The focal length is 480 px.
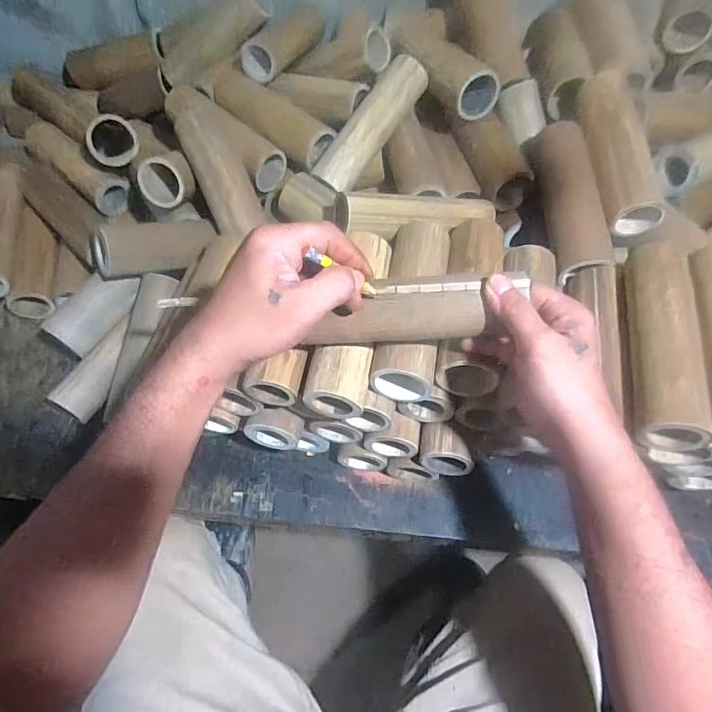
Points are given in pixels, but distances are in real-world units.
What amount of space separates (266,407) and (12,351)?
385 mm

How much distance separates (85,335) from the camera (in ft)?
1.812

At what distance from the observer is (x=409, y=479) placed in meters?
0.537

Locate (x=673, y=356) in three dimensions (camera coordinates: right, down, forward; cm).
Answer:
(24.3, 0.1, 36.8)

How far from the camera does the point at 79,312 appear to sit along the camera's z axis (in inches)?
21.58

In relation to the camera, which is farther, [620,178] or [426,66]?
[426,66]

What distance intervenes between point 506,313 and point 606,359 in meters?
0.144

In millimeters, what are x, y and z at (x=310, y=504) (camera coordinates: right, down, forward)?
(-51, 163, 518)

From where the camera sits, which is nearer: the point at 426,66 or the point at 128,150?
the point at 426,66

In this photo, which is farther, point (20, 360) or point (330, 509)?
point (20, 360)

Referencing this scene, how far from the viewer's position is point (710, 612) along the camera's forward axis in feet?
0.898

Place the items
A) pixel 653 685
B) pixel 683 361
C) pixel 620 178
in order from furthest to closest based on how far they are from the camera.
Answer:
pixel 620 178, pixel 683 361, pixel 653 685

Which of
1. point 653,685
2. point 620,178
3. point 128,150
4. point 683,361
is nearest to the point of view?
point 653,685

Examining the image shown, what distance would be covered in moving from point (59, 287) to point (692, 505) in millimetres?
810

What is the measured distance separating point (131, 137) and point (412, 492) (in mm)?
583

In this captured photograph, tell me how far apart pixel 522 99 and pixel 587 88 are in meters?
0.071

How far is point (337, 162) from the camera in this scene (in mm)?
568

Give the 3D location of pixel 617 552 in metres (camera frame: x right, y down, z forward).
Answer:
(0.164, 0.124, 0.300)

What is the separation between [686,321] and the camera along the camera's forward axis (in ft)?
1.240

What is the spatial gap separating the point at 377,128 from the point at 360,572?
0.802 metres

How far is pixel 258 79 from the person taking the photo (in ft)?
2.096

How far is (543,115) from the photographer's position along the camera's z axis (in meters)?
0.566

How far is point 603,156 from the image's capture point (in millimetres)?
494
